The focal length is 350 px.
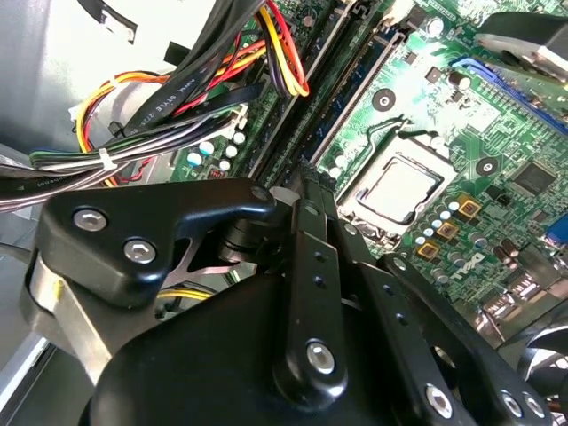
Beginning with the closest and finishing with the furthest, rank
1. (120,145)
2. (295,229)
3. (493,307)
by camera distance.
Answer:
(295,229), (120,145), (493,307)

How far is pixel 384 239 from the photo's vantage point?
0.731ft

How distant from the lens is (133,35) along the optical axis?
0.12 m

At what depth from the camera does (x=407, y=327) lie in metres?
0.08

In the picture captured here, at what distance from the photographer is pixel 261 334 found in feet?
0.23

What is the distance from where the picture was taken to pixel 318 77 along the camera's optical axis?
169 millimetres

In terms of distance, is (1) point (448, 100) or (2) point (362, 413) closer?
(2) point (362, 413)

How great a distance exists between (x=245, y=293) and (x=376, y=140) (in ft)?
0.45

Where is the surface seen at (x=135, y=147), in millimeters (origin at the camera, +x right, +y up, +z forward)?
(-53, 23, 127)

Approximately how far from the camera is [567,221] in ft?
0.70

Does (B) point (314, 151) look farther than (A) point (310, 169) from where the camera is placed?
Yes

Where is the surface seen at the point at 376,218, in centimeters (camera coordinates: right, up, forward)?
(5.7, -0.5, 21.2)

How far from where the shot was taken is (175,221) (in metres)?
0.09

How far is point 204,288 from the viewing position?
225 millimetres

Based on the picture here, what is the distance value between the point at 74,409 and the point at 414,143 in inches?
9.64

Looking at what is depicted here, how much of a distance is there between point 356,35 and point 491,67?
0.06 metres

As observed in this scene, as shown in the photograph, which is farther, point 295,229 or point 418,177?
point 418,177

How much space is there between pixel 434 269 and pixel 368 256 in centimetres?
14.8

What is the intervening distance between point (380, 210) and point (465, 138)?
6.0 centimetres

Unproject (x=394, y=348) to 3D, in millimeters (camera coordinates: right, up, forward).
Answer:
(23, -29, 73)

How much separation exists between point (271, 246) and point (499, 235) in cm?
18.3

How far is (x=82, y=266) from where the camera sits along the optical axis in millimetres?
68

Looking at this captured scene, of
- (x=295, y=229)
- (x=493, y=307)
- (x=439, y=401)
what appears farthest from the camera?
(x=493, y=307)
